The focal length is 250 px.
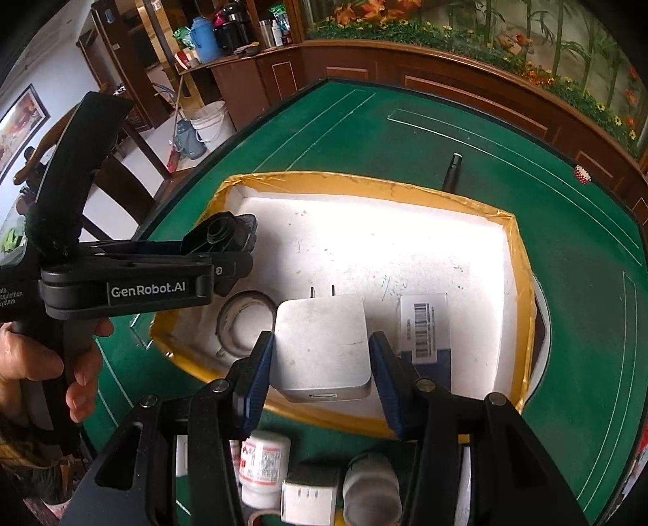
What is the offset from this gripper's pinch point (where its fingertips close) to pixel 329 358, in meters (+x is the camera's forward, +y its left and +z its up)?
(-0.022, -0.002, -0.002)

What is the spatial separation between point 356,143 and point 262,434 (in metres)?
0.353

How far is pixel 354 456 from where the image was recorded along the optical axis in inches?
5.90

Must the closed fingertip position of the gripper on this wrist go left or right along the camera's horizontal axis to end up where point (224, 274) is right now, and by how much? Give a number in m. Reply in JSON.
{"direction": "left", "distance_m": 0.069}

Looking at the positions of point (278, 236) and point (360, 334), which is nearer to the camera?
point (360, 334)

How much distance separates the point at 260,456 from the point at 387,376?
0.119 meters

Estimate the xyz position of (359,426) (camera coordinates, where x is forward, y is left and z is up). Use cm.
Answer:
(12.8, -2.2, -9.3)

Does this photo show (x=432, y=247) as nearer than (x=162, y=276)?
No

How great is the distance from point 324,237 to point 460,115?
1.217 feet

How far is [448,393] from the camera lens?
0.066 metres

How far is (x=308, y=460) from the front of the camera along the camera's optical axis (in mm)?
153

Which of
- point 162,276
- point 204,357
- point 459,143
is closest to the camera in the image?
point 162,276

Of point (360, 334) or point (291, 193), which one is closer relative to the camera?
point (360, 334)

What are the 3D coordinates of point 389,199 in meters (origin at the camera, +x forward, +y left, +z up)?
(0.210, -0.060, 0.065)

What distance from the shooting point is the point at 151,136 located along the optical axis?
7.790ft

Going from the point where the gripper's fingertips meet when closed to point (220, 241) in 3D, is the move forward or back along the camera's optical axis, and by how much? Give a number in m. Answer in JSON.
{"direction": "forward", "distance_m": 0.045}

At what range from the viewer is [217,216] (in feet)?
0.601

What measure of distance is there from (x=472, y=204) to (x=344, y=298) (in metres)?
0.151

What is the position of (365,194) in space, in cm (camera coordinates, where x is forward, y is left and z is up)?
(21.5, -3.8, 7.1)

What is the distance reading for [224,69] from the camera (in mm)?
1023

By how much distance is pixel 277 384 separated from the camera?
102mm

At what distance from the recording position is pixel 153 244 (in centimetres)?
16.8

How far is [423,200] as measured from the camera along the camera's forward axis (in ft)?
0.641

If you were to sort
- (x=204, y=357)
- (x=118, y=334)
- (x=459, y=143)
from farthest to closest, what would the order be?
1. (x=459, y=143)
2. (x=118, y=334)
3. (x=204, y=357)

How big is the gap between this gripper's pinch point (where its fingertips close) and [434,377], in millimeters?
77

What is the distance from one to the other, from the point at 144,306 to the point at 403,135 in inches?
14.55

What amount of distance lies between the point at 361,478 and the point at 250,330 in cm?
14.5
